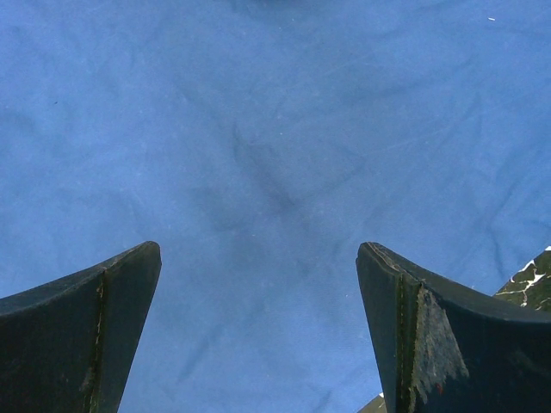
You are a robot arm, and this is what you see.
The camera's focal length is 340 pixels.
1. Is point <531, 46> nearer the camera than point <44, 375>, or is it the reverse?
point <44, 375>
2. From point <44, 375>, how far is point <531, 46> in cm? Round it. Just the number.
33
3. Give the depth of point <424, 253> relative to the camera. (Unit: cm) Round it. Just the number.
26
